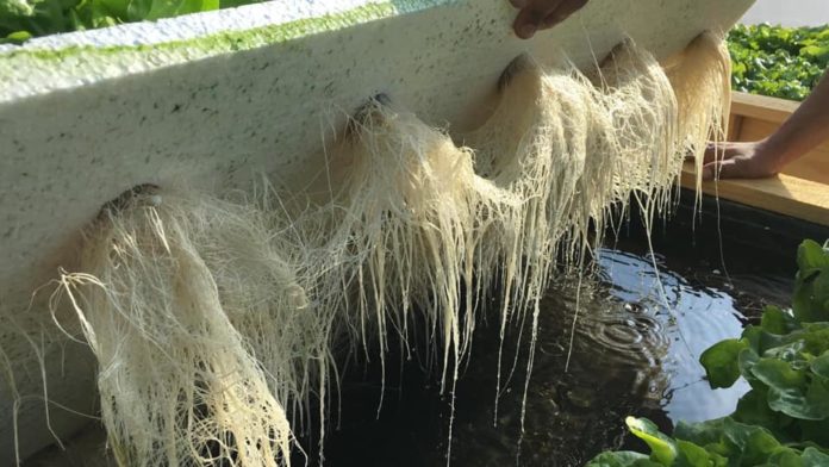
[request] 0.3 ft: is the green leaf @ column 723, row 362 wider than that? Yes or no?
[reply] No
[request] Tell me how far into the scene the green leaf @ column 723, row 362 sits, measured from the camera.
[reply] 5.7 ft
